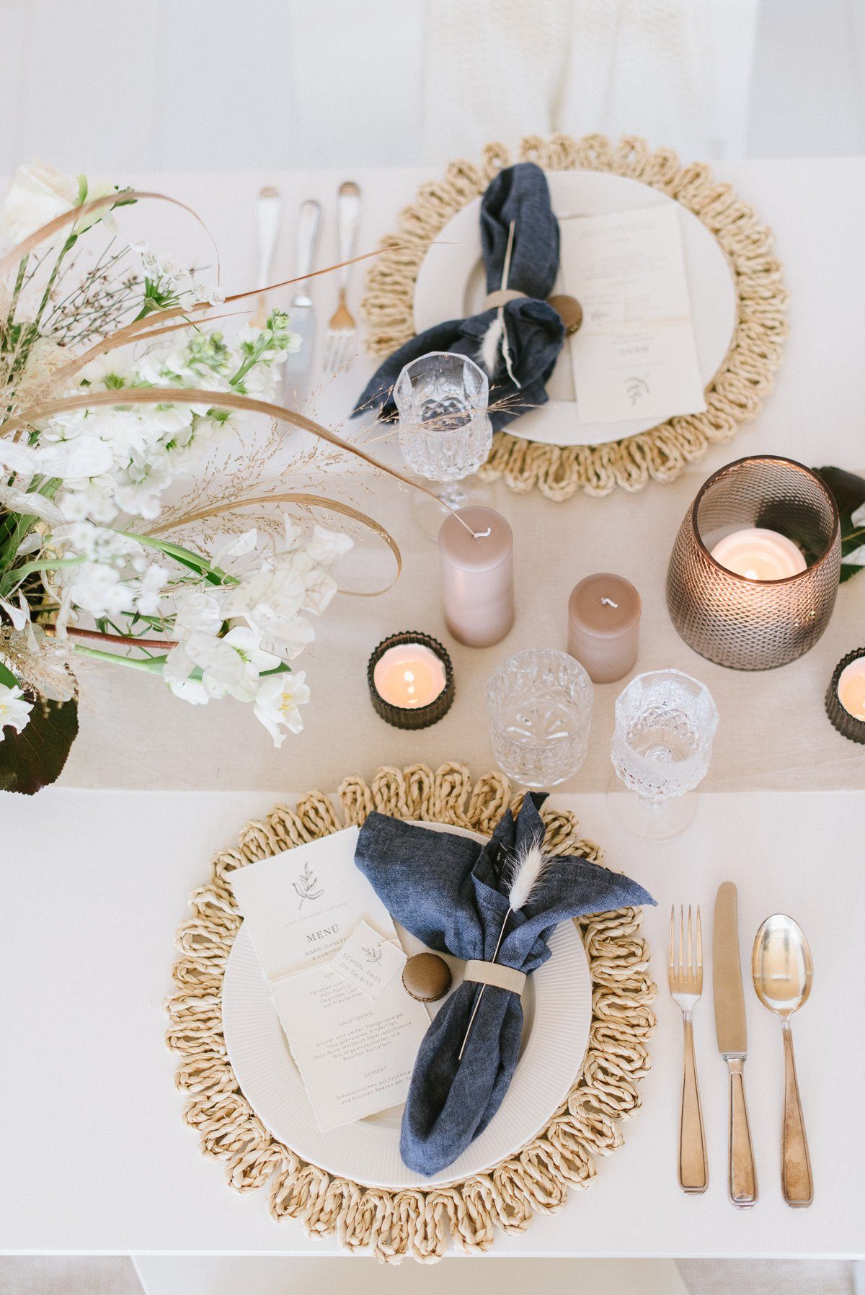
The depth of the round woven raffia placemat at <477, 1192> is 99 cm.
The z-distance from the camera to the white dinner plate at <380, 1131> is 101 cm.
A string stretched from the white dinner plate at <380, 1131> to the navy blue linen napkin at <468, 930> would measure 15 cm.
